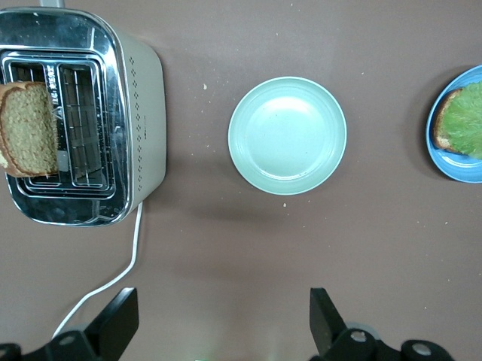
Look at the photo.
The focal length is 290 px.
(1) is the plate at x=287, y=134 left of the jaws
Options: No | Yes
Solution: No
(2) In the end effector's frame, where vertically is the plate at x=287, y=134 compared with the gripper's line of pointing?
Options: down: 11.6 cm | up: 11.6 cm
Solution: up: 11.6 cm
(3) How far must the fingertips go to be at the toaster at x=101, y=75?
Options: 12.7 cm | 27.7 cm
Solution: 27.7 cm
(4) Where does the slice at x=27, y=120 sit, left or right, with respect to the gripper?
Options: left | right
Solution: left
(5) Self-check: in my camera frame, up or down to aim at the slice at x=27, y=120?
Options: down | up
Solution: up
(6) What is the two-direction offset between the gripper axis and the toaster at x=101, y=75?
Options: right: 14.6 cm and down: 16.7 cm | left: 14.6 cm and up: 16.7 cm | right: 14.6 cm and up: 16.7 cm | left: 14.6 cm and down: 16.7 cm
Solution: left: 14.6 cm and up: 16.7 cm
